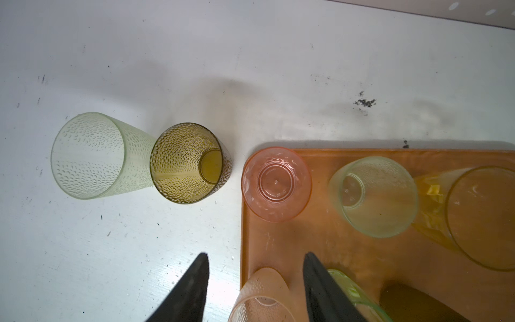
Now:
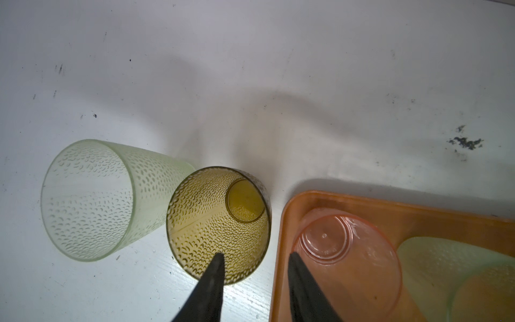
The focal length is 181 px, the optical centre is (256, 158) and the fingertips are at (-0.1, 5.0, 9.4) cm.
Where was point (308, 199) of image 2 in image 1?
[261, 157]
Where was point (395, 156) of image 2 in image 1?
[320, 117]
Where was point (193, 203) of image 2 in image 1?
[170, 161]
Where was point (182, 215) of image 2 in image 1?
[162, 166]
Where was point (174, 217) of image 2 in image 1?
[155, 165]
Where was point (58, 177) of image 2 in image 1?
[63, 145]
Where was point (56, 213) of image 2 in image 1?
[62, 172]
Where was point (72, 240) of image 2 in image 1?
[76, 190]
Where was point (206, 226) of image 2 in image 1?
[183, 181]
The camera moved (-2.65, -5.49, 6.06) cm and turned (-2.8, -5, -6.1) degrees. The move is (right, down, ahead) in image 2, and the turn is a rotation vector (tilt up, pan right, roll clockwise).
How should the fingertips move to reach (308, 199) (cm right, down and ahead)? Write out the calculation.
In image 1: (261, 157)
Lens distortion: small
Corrected for the turn = (261, 157) rotated by (2.8, 5, 6.1) degrees = (277, 150)
Disparity in y = 150 - 199 = -49 px
Pixels from centre = 150 - 158 = -8 px
Depth = (focal length · move down - pixels from centre · move ahead) / disparity = (181 · (-5.49) - (-8) · 6.06) / (-49) = (-993.69 - (-48.48)) / (-49) = -945.21 / (-49) = 19.3 cm
Right of the camera ≈ 5.5 cm
Down from the camera ≈ 4.1 cm
From the fingertips = (right, down, depth) - fingertips = (5.5, 4.1, 19.3) - (-0.1, 5.0, 9.4) = (5.6, -0.9, 9.9) cm
Between the fingers? no
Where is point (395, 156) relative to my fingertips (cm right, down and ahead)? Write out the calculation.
In image 1: (320, 117)
Lens distortion: small
Corrected for the turn = (320, 117) rotated by (2.8, 5, 6.1) degrees = (344, 114)
Disparity in x = 344 - 395 = -51 px
Pixels from centre = 344 - 256 = 88 px
Depth = (focal length · move right - pixels from centre · move ahead) / disparity = (181 · (-2.65) - 88 · 6.06) / (-51) = (-479.65 - 533.28) / (-51) = -1012.93 / (-51) = 19.9 cm
Right of the camera = (x - centre x) · depth / focal length = (395 - 256) · 19.9 / 181 = 15.3 cm
Down from the camera = (y - centre y) · depth / focal length = (156 - 158) · 19.9 / 181 = -0.2 cm
From the fingertips = (right, down, depth) - fingertips = (15.3, -0.2, 19.9) - (-0.1, 5.0, 9.4) = (15.4, -5.2, 10.5) cm
Between the fingers? no
